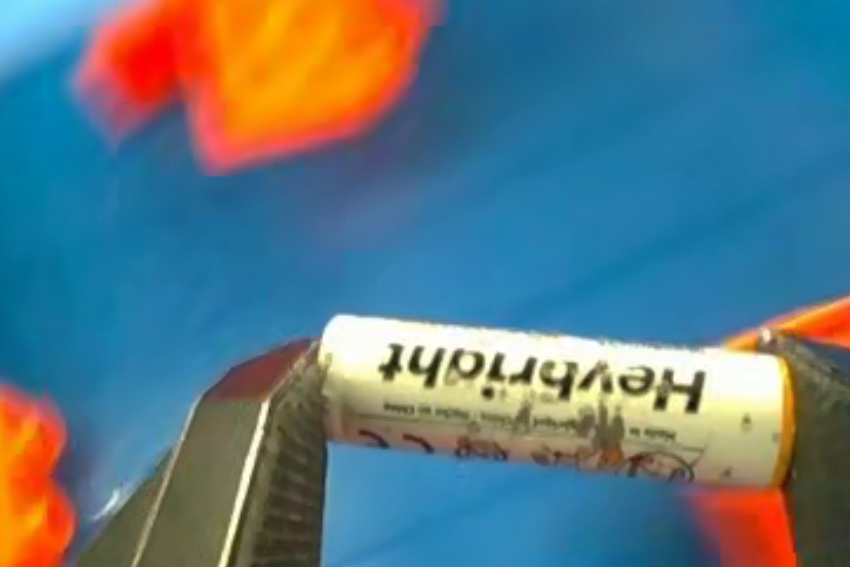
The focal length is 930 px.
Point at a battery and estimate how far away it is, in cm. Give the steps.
Location: (651, 412)
Endpoints: (327, 382), (791, 424)
Apparent size = √((791 - 327)² + (424 - 382)²) = 466 px
Actual size ≈ 4.7 cm
Distance from the camera = focal length · actual size / apparent size = 930 · 4.7 / 466 = 9.4 cm
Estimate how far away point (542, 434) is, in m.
0.10
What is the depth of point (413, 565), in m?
0.13
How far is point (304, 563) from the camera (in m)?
0.08
